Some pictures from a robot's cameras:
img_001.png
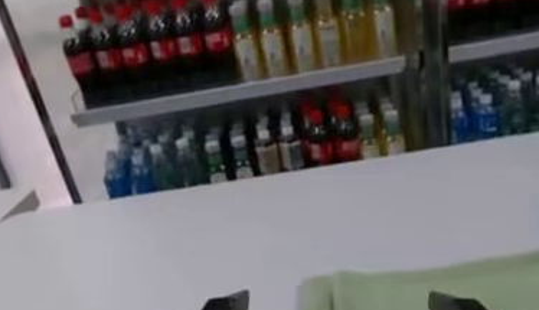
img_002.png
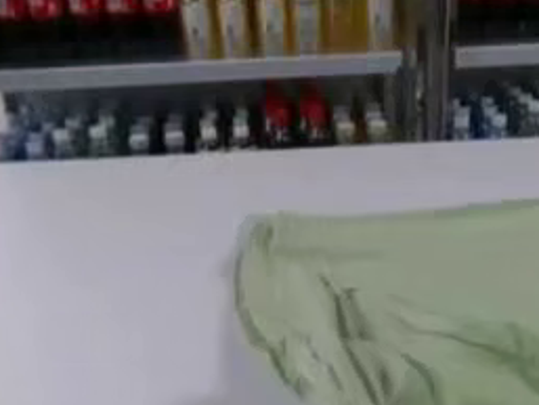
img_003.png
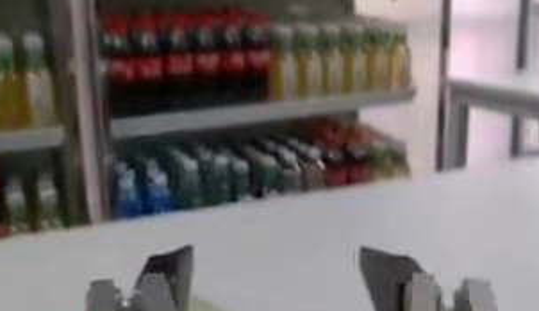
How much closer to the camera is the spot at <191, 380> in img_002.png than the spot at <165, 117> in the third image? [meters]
1.00 meters

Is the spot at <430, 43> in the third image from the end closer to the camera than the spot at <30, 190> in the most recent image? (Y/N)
Y

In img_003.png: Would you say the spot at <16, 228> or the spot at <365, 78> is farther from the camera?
the spot at <365, 78>

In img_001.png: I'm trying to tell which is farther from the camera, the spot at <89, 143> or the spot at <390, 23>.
the spot at <89, 143>

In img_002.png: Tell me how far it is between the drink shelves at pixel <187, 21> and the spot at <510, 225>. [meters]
1.06 meters

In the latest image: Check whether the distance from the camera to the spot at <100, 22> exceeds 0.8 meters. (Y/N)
Y

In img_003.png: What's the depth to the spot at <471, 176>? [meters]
0.74 meters

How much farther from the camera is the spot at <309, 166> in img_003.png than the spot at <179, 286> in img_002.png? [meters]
1.12 meters

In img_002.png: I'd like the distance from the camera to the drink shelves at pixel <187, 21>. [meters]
1.41 meters

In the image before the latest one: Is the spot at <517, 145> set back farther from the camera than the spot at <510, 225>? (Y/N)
Y

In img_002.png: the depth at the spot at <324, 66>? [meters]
1.41 meters

